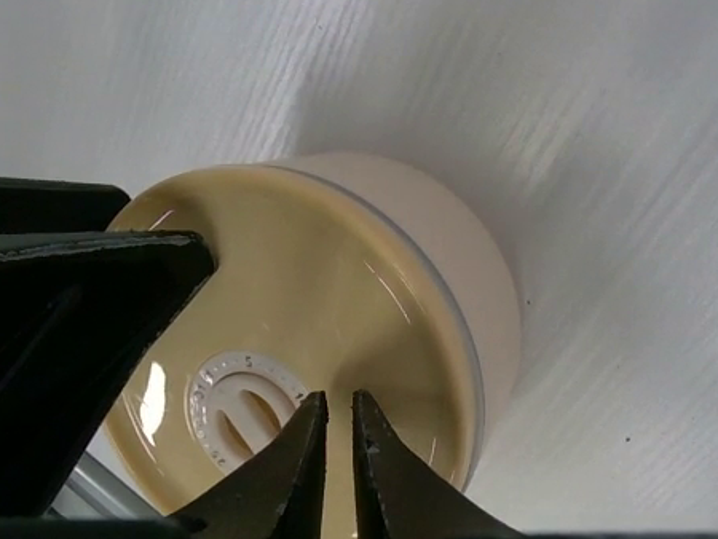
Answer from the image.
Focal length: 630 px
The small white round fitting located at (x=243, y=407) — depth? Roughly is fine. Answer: About 163 mm
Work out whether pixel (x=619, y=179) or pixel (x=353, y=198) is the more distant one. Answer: Pixel (x=619, y=179)
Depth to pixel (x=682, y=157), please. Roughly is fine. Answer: About 168 mm
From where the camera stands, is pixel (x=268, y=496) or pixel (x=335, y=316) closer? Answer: Pixel (x=268, y=496)
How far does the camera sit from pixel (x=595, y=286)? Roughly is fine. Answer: About 185 mm
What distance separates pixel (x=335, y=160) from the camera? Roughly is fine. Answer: About 192 mm
